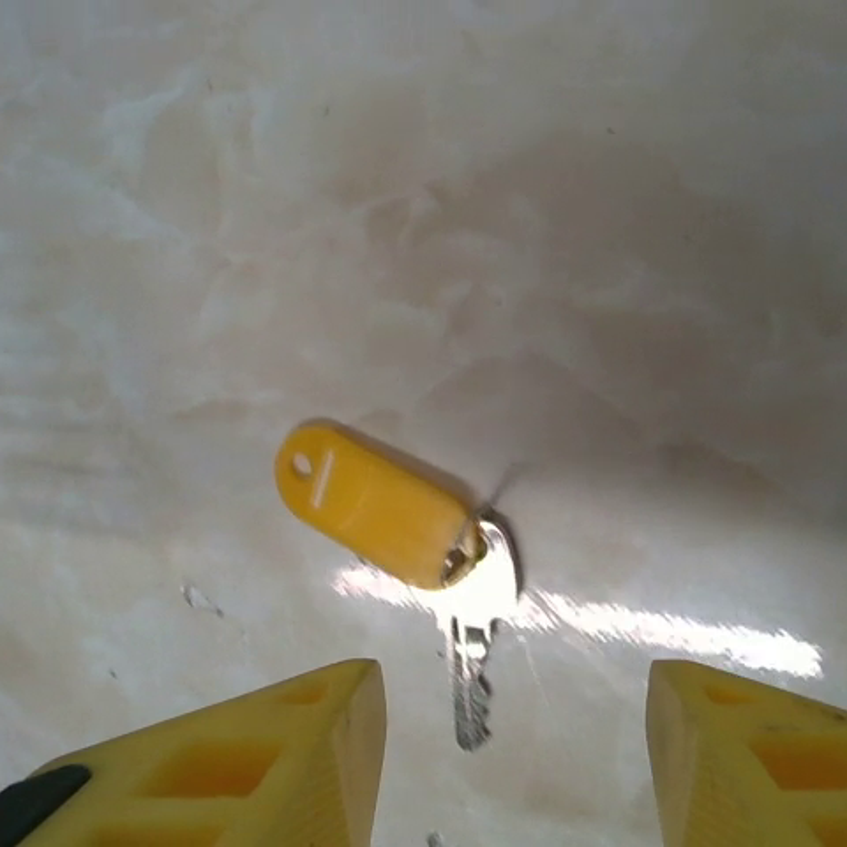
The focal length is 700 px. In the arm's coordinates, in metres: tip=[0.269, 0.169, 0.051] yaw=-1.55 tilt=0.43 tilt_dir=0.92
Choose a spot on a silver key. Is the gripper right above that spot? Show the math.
Silver key: pixel (470, 607)
Going straight down, the gripper lands at: (590, 576)
Gap right in the picture ~ -0.025 m
Gap up in the picture ~ -0.010 m
Picture right, in the arm's axes = (cos(yaw), sin(yaw)) = (cos(-1.55), sin(-1.55)) = (0.021, -1.000)
Picture up, in the arm's axes = (-sin(yaw), cos(yaw)) = (1.000, 0.021)
Move = gap right * picture right + gap up * picture up = -0.025 * (0.021, -1.000) + (-0.010) * (1.000, 0.021) = (-0.011, 0.025) m
Target = tip + move = (0.269, 0.169) + (-0.011, 0.025) = (0.258, 0.194) m
Length of the move = sqrt((-0.011)**2 + 0.025**2) = 0.027 m
Lined up (within 0.02 m)? 0.027 >= 0.02, so no
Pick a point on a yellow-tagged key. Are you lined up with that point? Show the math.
Yellow-tagged key: pixel (399, 521)
Going straight down, the gripper lands at: (590, 576)
Gap right in the picture ~ -0.039 m
Gap up in the picture ~ 0.008 m
Picture right, in the arm's axes = (cos(yaw), sin(yaw)) = (cos(-1.55), sin(-1.55)) = (0.021, -1.000)
Picture up, in the arm's axes = (-sin(yaw), cos(yaw)) = (1.000, 0.021)
Move = gap right * picture right + gap up * picture up = -0.039 * (0.021, -1.000) + 0.008 * (1.000, 0.021) = (0.007, 0.039) m
Target = tip + move = (0.269, 0.169) + (0.007, 0.039) = (0.276, 0.208) m
Length of the move = sqrt(0.007**2 + 0.039**2) = 0.040 m
Lined up (within 0.02 m)? 0.040 >= 0.02, so no
